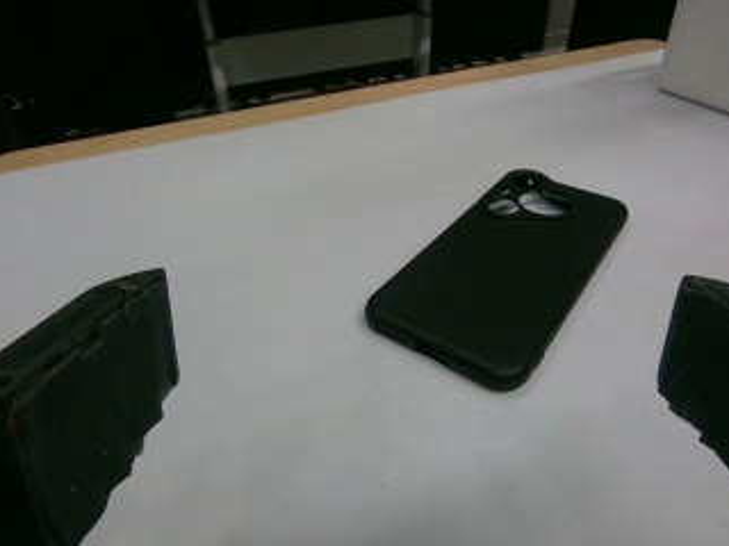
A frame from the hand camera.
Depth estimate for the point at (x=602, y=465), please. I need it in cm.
~16.7 cm
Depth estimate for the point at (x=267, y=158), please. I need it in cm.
~36.1 cm
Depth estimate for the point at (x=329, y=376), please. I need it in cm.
~20.1 cm
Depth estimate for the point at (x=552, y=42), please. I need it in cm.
~256.9 cm
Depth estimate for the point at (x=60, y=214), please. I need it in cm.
~30.6 cm
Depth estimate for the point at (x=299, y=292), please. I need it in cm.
~24.2 cm
